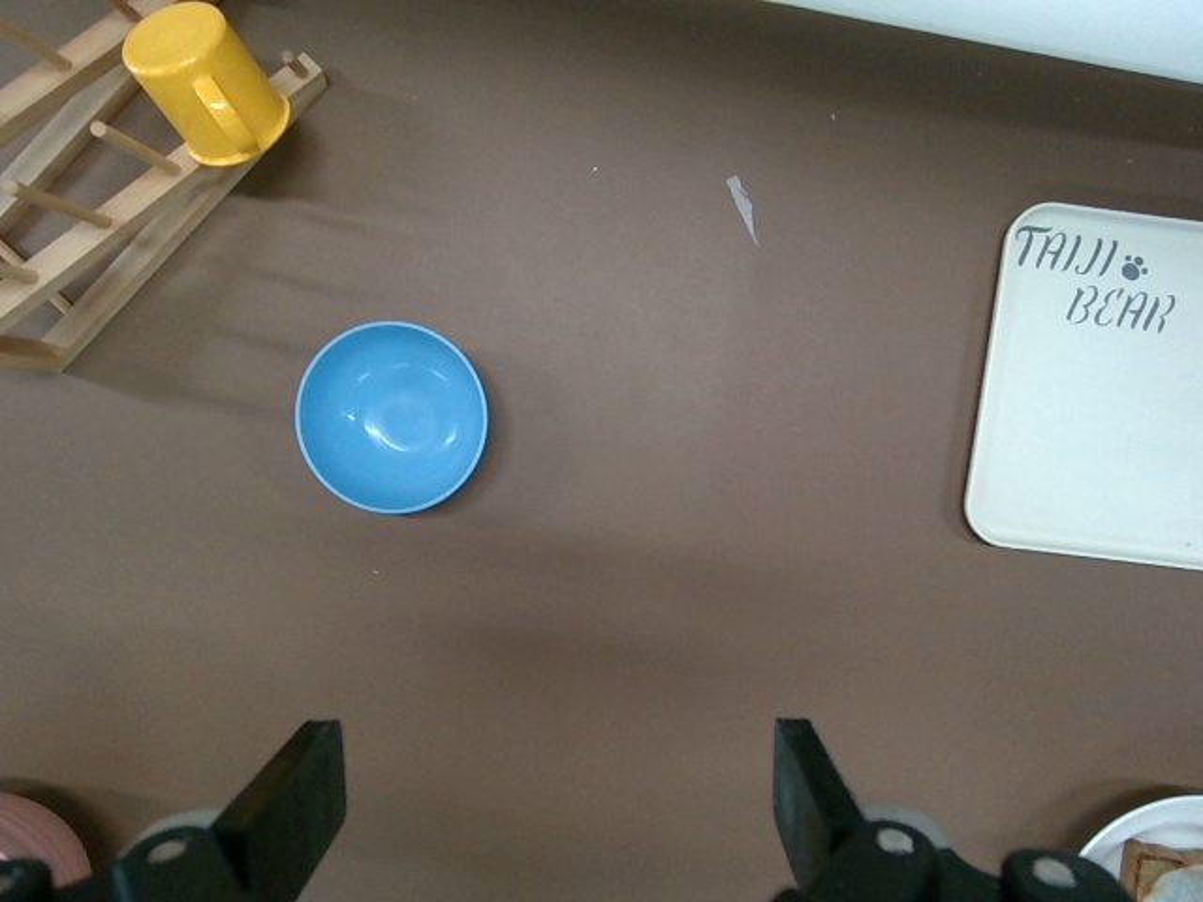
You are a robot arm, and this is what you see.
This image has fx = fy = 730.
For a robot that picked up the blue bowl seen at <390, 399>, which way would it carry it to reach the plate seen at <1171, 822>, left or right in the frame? right
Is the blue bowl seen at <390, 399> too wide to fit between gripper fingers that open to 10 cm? yes
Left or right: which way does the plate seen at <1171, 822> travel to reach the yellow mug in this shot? left
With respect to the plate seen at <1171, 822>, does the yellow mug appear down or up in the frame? up
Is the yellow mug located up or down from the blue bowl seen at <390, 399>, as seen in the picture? up
